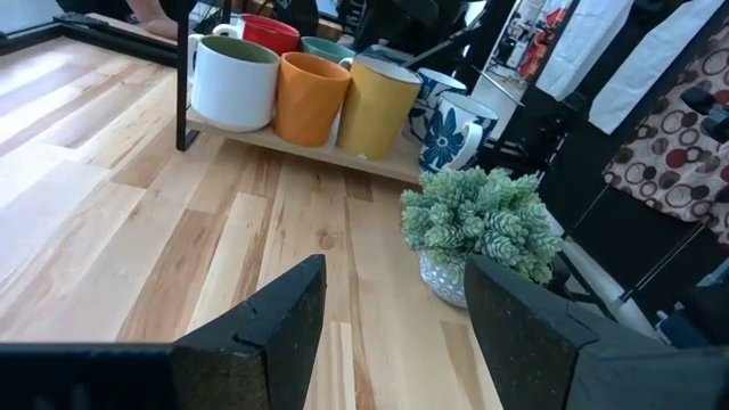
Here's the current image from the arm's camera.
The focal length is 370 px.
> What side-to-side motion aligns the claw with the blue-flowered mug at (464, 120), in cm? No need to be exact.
Probably 11 cm right.
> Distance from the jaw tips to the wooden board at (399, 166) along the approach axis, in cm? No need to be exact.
About 42 cm.
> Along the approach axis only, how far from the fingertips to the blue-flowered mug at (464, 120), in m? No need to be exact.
Around 0.39 m forward.
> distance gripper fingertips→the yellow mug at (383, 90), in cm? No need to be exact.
About 37 cm from the yellow mug at (383, 90).
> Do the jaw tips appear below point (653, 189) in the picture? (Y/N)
Y.
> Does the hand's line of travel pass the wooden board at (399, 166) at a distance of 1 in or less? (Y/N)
N
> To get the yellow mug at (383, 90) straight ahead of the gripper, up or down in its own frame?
Go up.
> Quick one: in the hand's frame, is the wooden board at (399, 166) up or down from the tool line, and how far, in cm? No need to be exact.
Go 7 cm down.
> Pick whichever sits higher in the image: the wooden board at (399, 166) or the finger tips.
In the image, the wooden board at (399, 166) appears higher than the finger tips.
